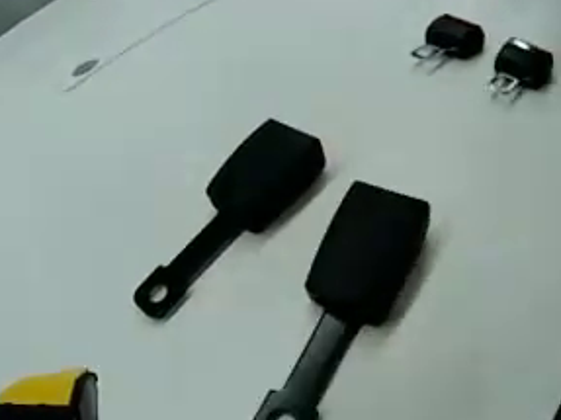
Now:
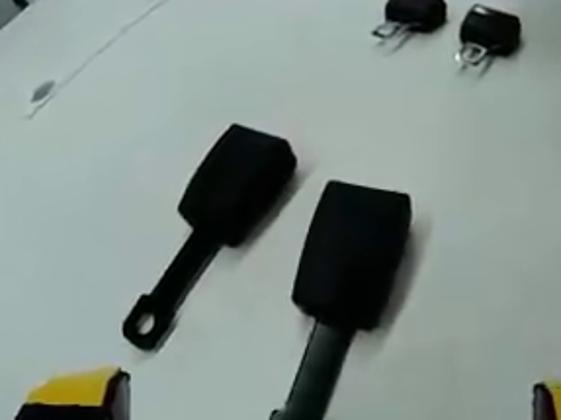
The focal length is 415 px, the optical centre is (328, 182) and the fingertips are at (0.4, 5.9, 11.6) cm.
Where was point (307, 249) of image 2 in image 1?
[325, 243]
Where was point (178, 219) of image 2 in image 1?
[206, 201]
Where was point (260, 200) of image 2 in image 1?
[287, 192]
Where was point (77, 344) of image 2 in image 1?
[86, 306]
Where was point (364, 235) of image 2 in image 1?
[382, 236]
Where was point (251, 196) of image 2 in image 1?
[278, 188]
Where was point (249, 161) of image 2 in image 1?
[280, 155]
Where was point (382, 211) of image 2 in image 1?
[401, 216]
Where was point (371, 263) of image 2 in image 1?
[385, 262]
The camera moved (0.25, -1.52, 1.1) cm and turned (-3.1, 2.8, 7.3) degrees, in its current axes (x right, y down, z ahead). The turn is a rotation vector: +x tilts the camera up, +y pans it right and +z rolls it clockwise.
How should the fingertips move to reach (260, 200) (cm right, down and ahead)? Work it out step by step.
Match in image 1: (287, 192)
Lens distortion: small
Corrected for the turn = (287, 192) rotated by (3.1, -2.8, -7.3) degrees = (267, 176)
Shift in y = 176 - 200 = -24 px
Pixels from centre = 176 - 182 = -6 px
Depth = (focal length * move down - pixels from centre * move ahead) / shift = (415 * (-1.52) - (-6) * 1.1) / (-24) = (-630.8 - (-6.6)) / (-24) = -624.2 / (-24) = 26.0 cm
Right of the camera = (x - centre x) * depth / focal length = (260 - 328) * 26.0 / 415 = -4.3 cm
Down from the camera = (y - centre y) * depth / focal length = (200 - 182) * 26.0 / 415 = 1.1 cm
Offset = (right, down, depth) - fingertips = (-4.3, 1.1, 26.0) - (0.4, 5.9, 11.6) = (-4.7, -4.8, 14.4) cm
Between the fingers? no
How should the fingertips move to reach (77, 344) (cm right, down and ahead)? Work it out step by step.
Match in image 1: (86, 306)
Lens distortion: too large to triangulate
Depth ≈ 21.8 cm
Right of the camera ≈ -16.3 cm
Down from the camera ≈ 10.6 cm
Offset = (right, down, depth) - fingertips = (-16.3, 10.6, 21.8) - (0.4, 5.9, 11.6) = (-16.7, 4.7, 10.2) cm
Between the fingers? no
